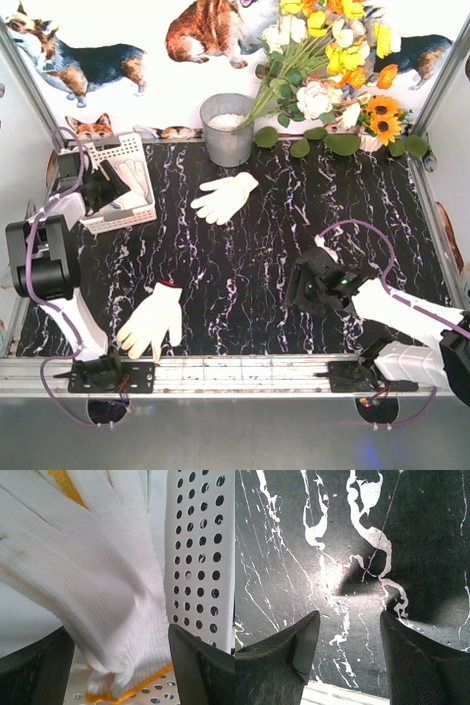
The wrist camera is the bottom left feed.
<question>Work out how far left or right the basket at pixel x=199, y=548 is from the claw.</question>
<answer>right: 6.9 cm</answer>
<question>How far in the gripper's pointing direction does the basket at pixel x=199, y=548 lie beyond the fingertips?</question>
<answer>approximately 7.9 cm</answer>
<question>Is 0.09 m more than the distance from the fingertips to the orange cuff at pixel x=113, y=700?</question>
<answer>yep</answer>
